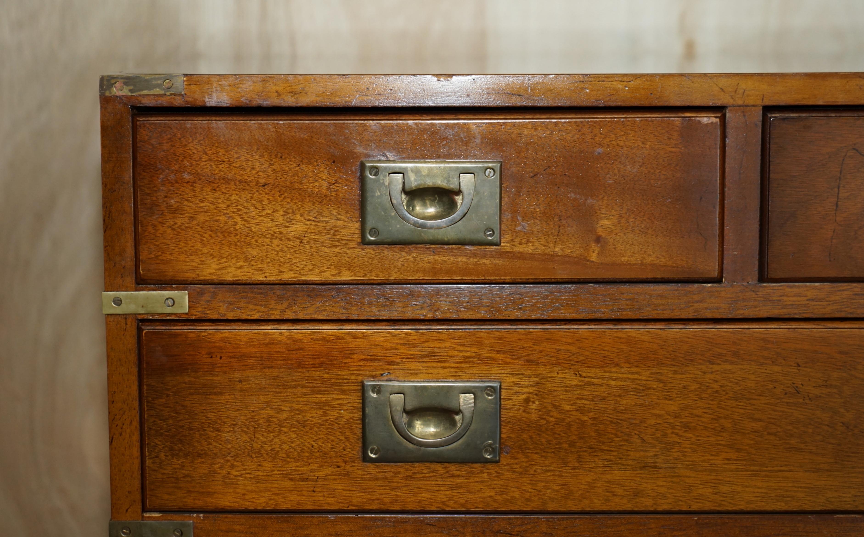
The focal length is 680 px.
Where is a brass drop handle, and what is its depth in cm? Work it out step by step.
Location: (431, 200)
Edge pixels: (390, 199), (472, 200)
Size in the image = sqrt((472 - 390)**2 + (200 - 199)**2) = 82 px
Physical size ~ 5.7 cm
Depth = focal length * physical size / size in the image = 680 * 5.7 / 82 = 47.3 cm
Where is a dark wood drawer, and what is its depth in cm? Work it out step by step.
Location: (315, 195)
Edge pixels: (138, 200), (717, 191)
Size in the image = sqrt((717 - 138)**2 + (200 - 191)**2) = 579 px
Physical size ~ 39.1 cm
Depth = focal length * physical size / size in the image = 680 * 39.1 / 579 = 45.9 cm
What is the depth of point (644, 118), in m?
0.455
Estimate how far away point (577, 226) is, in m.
0.459
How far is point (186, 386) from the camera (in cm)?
46.4
